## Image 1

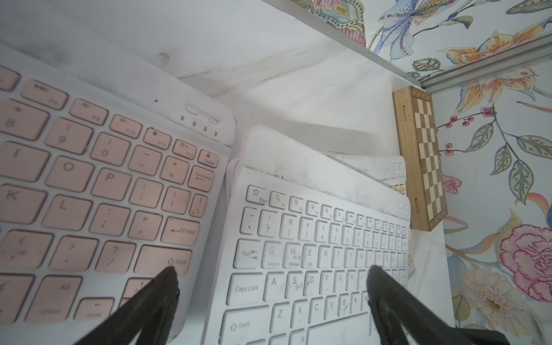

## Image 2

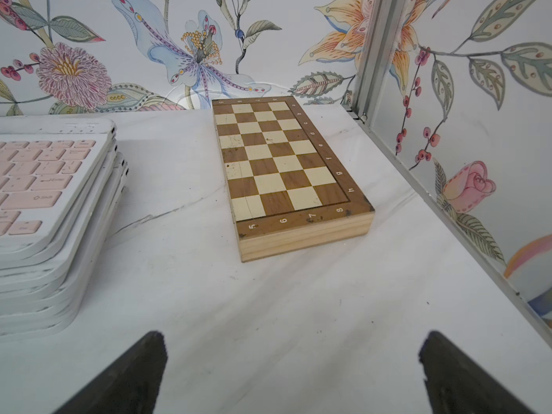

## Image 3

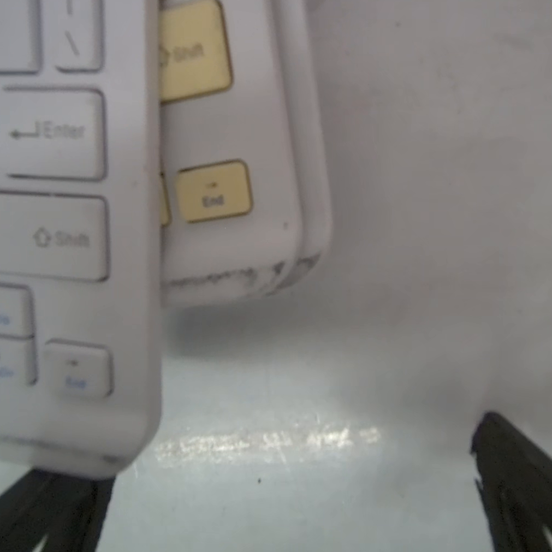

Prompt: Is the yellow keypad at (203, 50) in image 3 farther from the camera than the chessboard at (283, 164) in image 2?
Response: Nope

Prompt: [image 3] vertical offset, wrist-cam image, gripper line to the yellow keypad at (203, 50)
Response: 3.4 inches up

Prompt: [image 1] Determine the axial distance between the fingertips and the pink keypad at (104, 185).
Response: Roughly 1.0 inches

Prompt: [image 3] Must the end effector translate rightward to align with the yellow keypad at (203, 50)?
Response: Nope

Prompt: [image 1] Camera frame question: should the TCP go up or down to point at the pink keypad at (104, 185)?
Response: Up

